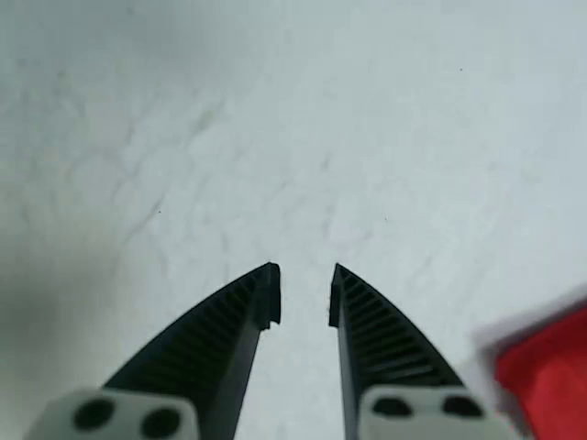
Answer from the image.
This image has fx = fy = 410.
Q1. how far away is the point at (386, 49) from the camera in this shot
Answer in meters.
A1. around 0.236 m

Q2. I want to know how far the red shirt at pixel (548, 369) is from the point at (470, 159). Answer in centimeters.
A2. around 13.1 cm

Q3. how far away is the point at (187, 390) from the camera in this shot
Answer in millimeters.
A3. around 82 mm

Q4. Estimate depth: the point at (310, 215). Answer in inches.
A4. around 9.7 in

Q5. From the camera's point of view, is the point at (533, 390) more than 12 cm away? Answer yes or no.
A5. yes

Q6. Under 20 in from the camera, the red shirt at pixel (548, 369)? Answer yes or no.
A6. yes

